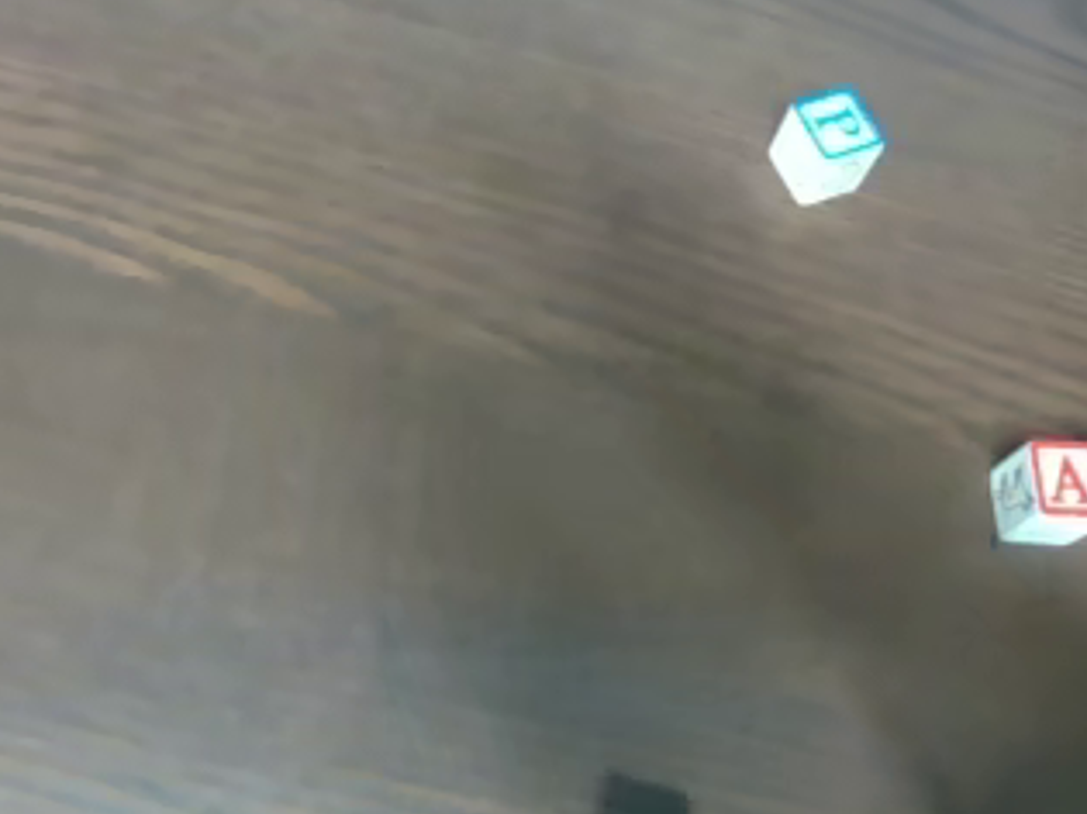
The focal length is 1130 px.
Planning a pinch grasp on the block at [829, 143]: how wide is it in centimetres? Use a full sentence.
The span of the block at [829, 143] from edge to edge is 4.1 centimeters.

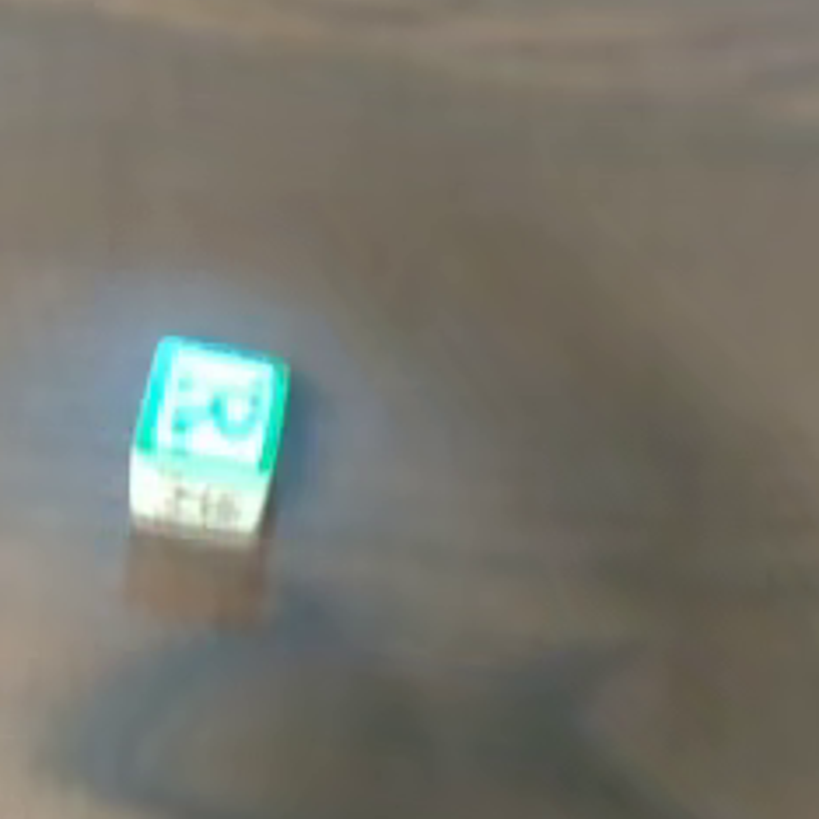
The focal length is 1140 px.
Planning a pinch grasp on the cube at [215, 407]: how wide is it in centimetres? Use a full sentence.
The span of the cube at [215, 407] from edge to edge is 3.0 centimeters.

